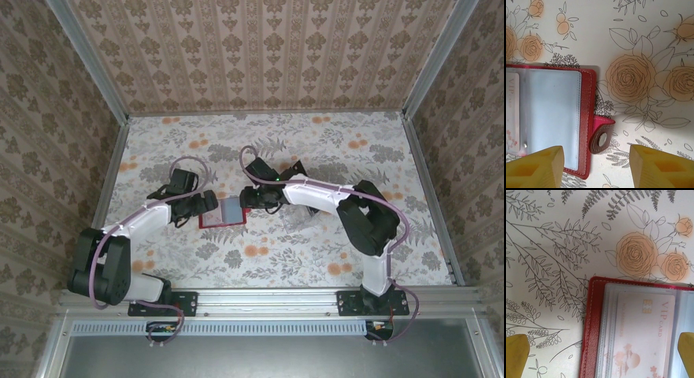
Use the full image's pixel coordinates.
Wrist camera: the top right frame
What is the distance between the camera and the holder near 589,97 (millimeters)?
136

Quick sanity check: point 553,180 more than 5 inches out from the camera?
No.

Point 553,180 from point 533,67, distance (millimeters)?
121

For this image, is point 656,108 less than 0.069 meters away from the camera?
No.

